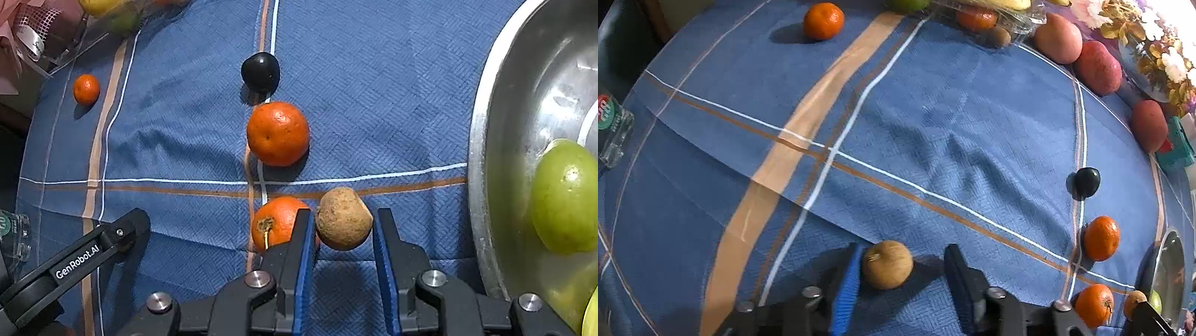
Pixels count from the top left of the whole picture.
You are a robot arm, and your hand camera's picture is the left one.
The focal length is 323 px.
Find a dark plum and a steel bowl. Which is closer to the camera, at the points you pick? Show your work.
Dark plum: pixel (261, 72), depth ≈ 20.1 cm
Steel bowl: pixel (499, 101), depth ≈ 13.2 cm
Comparison: 13.2 < 20.1
Closer: steel bowl
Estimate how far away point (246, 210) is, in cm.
19.0
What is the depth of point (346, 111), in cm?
18.6
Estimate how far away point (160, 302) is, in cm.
6.1
